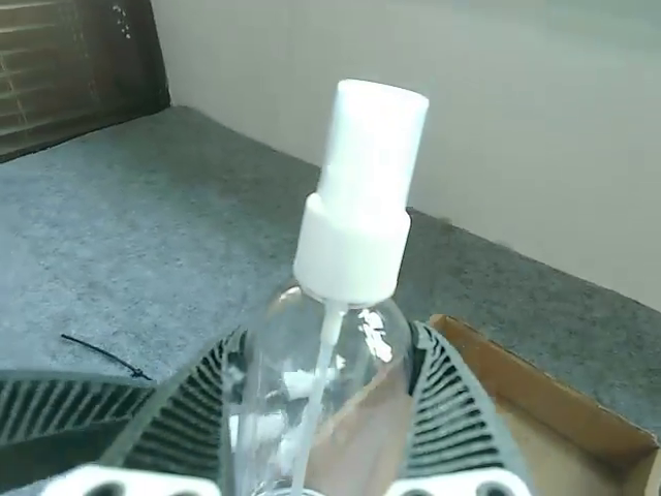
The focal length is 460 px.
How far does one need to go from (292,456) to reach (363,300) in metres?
0.043

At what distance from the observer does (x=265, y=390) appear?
10.6 cm

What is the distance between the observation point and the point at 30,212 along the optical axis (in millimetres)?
478

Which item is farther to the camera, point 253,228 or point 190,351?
point 253,228

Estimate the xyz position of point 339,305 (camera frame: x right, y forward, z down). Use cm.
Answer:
(-0.1, 9.8, 1.2)

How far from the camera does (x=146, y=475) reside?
7.1cm

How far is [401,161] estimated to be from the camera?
0.086m

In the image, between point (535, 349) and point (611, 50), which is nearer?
point (611, 50)

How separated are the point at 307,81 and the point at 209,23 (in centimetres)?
15.5

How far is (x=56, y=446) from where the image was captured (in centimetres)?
11.0

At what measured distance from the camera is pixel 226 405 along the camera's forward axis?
3.71 inches

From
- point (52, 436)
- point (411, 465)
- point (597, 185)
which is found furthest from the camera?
point (597, 185)

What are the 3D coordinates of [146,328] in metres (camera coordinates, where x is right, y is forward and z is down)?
(-0.155, 0.368, 0.062)

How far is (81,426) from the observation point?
0.111 m

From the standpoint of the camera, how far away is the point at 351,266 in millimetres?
92

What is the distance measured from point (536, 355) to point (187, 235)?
33.2 cm

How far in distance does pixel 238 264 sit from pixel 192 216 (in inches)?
3.65

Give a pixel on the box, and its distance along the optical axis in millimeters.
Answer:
(537,404), 309 millimeters
